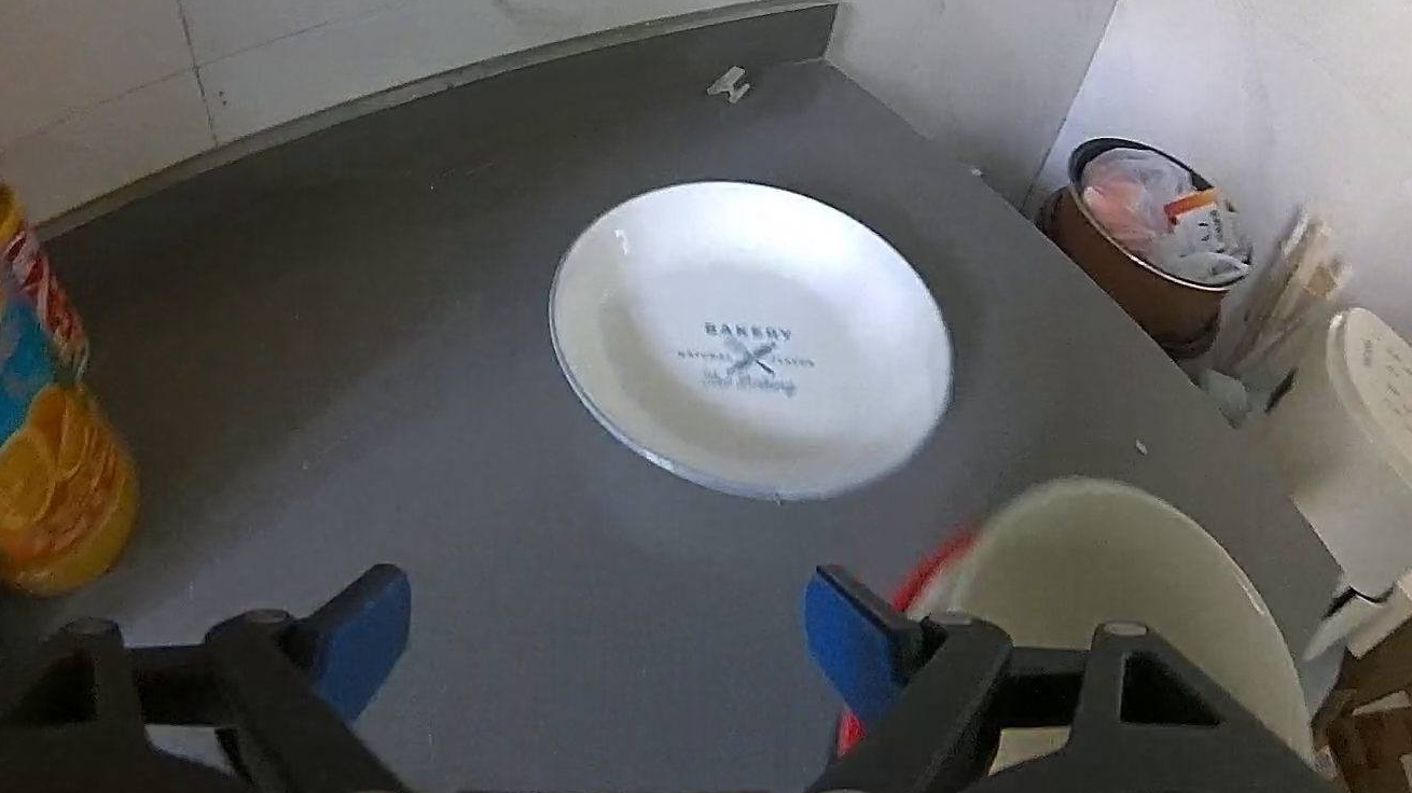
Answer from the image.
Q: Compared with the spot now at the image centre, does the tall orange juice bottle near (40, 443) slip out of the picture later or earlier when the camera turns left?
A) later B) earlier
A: A
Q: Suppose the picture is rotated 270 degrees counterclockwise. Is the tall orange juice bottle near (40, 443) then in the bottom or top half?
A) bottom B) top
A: B
